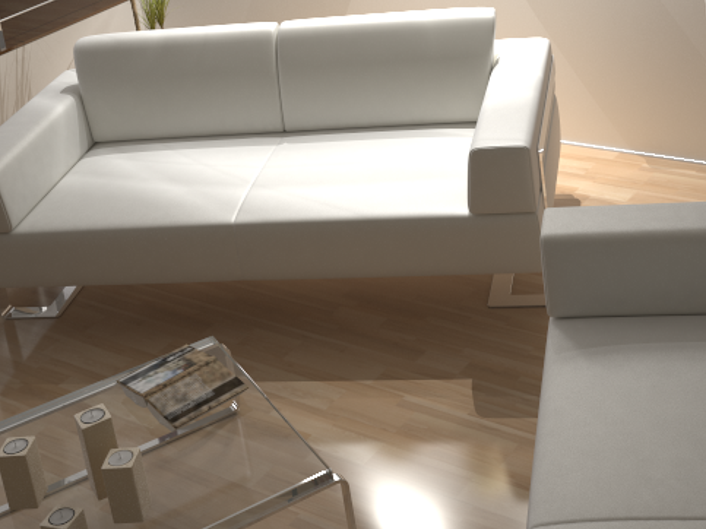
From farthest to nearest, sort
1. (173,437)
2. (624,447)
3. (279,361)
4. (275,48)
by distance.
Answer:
(275,48) → (279,361) → (173,437) → (624,447)

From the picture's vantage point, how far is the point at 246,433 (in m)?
3.11

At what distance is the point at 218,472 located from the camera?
3.00 metres

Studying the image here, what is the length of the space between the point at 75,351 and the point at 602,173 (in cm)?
188

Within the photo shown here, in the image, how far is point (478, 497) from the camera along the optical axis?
10.4ft

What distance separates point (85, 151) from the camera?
4407mm

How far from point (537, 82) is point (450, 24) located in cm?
38

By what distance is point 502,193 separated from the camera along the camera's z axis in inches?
140

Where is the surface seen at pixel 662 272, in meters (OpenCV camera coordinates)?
(0.70, 0.02, 2.97)

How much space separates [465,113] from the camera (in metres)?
4.10

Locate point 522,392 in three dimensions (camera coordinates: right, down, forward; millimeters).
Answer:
(447, 326, 3514)

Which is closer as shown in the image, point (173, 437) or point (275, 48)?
point (173, 437)

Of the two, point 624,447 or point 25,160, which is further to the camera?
point 25,160

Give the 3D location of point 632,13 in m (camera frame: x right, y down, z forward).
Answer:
(0.98, -0.86, 4.38)

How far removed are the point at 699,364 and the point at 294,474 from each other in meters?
0.90

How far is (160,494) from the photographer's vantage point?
2964 mm

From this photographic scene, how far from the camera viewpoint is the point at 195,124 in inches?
170

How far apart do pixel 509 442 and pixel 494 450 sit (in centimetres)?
5

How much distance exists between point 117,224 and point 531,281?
49.5 inches

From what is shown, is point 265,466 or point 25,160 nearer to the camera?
point 265,466

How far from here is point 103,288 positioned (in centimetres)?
437

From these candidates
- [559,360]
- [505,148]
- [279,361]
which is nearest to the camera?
[559,360]

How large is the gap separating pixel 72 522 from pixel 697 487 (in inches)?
49.7
